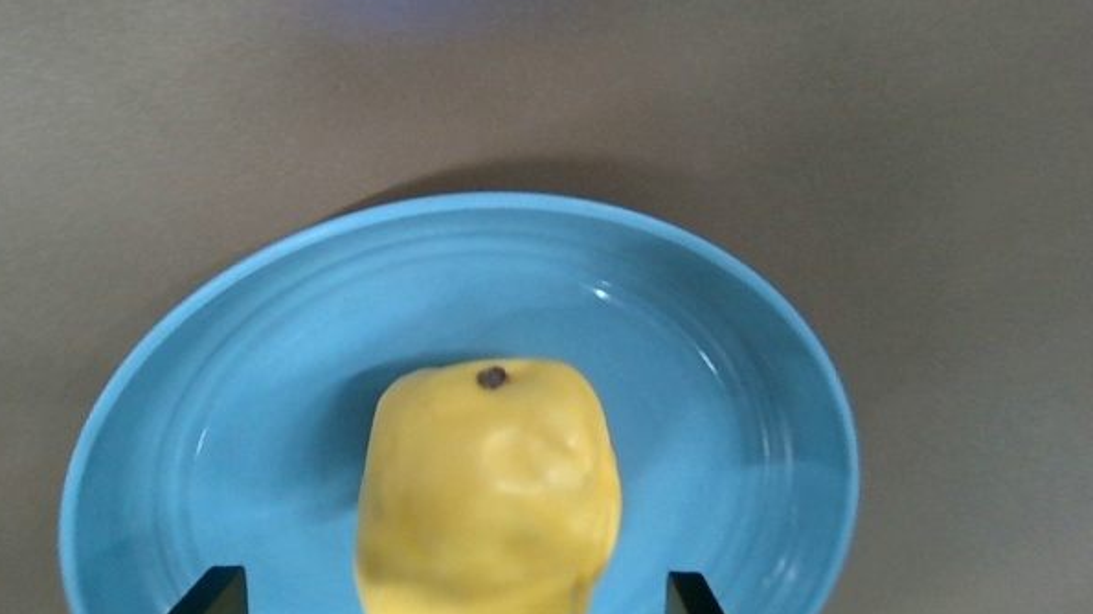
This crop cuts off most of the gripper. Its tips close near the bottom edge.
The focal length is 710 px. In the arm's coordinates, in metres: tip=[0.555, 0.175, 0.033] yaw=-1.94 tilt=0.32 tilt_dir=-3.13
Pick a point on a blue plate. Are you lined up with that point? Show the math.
Blue plate: pixel (726, 418)
Where the gripper would land: (463, 585)
Error right in the picture ≈ 0.074 m
Error up in the picture ≈ 0.019 m
Picture right, in the arm's axes = (cos(yaw), sin(yaw)) = (cos(-1.94), sin(-1.94)) = (-0.361, -0.933)
Picture up, in the arm's axes = (-sin(yaw), cos(yaw)) = (0.933, -0.361)
Move = error right · picture right + error up · picture up = 0.074 · (-0.361, -0.933) + 0.019 · (0.933, -0.361) = (-0.009, -0.076) m
Target = tip + move = (0.555, 0.175) + (-0.009, -0.076) = (0.546, 0.099) m
Distance to move = √((-0.009)² + (-0.076)²) = 0.077 m
Lined up (within 0.02 m)? 0.077 ≥ 0.02, so no
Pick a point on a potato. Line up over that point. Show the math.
Potato: pixel (489, 519)
Where the gripper would land: (463, 585)
Error right in the picture ≈ 0.005 m
Error up in the picture ≈ 0.029 m
Picture right, in the arm's axes = (cos(yaw), sin(yaw)) = (cos(-1.94), sin(-1.94)) = (-0.361, -0.933)
Picture up, in the arm's axes = (-sin(yaw), cos(yaw)) = (0.933, -0.361)
Move = error right · picture right + error up · picture up = 0.005 · (-0.361, -0.933) + 0.029 · (0.933, -0.361) = (0.025, -0.015) m
Target = tip + move = (0.555, 0.175) + (0.025, -0.015) = (0.580, 0.160) m
Distance to move = √(0.025² + (-0.015)²) = 0.029 m
Lined up already (within 0.02 m)? 0.029 ≥ 0.02, so no
